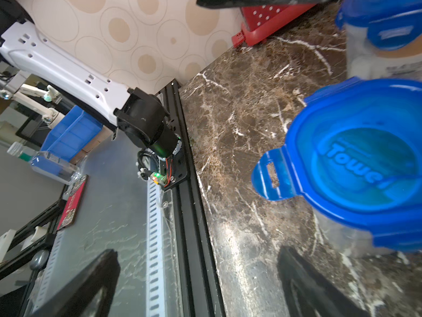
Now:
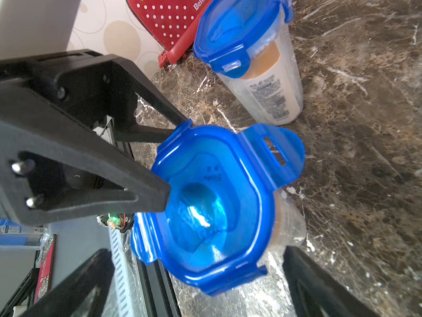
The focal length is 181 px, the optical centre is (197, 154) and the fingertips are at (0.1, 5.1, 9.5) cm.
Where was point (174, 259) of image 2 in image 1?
[323, 196]
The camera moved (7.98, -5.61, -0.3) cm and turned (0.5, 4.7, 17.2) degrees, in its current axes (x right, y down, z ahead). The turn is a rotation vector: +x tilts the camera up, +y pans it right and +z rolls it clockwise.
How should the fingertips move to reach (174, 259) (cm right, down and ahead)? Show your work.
In image 1: (323, 196)
Lens distortion: small
Corrected for the turn = (323, 196) rotated by (-0.5, -4.7, -17.2) degrees = (309, 160)
Parallax in x = 309 - 174 = 135 px
Pixels from centre = 309 - 197 = 112 px
Depth = (focal length * move right - pixels from centre * move ahead) / parallax = (181 * 7.98 - 112 * (-0.3)) / 135 = (1444.38 - (-33.6)) / 135 = 1477.98 / 135 = 10.9 cm
Right of the camera ≈ -1.4 cm
Down from the camera ≈ 5.9 cm
From the fingertips = (right, down, depth) - fingertips = (-1.4, 5.9, 10.9) - (0.1, 5.1, 9.5) = (-1.5, 0.8, 1.4) cm
If I closed now, would that point be between the fingertips? maybe
